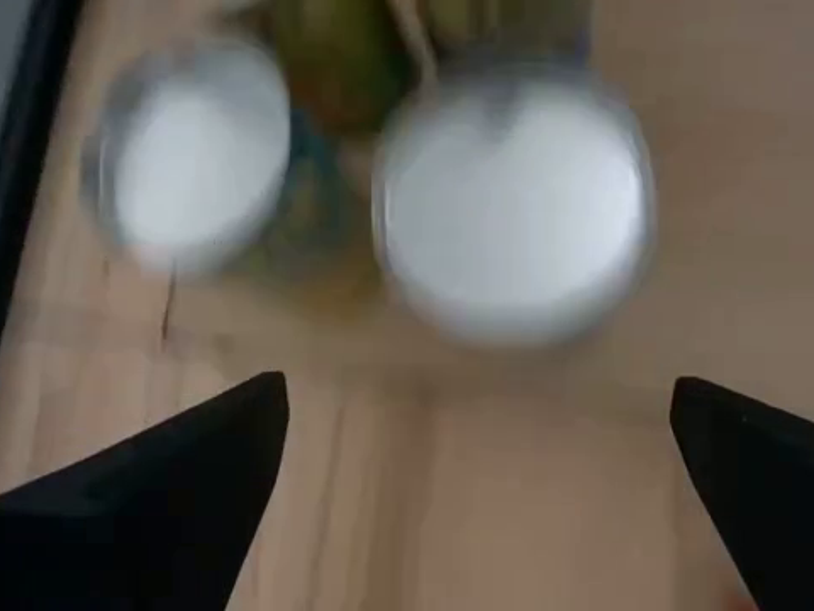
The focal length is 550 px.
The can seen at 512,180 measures 68 mm across.
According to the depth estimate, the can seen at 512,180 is 134 mm from the camera.
